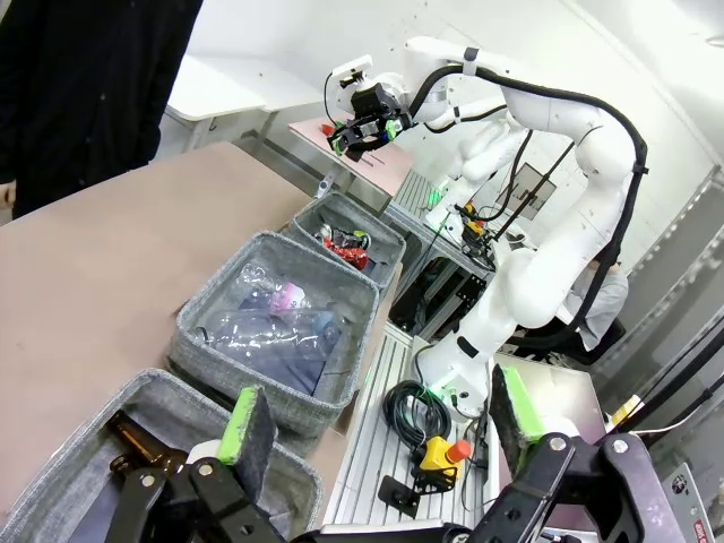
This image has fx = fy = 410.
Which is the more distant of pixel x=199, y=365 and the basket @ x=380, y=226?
It's the basket @ x=380, y=226.

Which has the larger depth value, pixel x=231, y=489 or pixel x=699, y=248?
Pixel x=699, y=248 is further away.

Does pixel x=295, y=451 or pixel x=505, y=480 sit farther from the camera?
My answer is pixel x=505, y=480.

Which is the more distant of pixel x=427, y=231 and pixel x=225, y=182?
It's pixel x=427, y=231.

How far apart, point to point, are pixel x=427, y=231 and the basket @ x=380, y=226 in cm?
It comes to 91.6 cm.

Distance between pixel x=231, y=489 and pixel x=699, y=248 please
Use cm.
The distance is about 328.3 cm.

